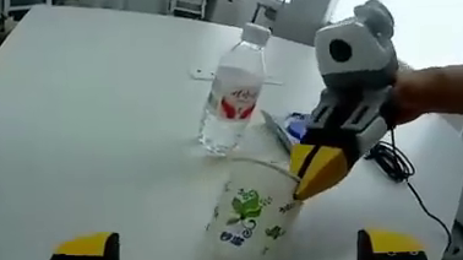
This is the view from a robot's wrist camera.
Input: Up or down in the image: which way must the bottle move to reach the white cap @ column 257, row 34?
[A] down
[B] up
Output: B
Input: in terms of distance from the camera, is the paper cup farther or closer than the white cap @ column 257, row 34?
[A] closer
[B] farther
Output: A
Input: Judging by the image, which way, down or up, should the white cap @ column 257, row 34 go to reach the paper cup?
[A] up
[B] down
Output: B
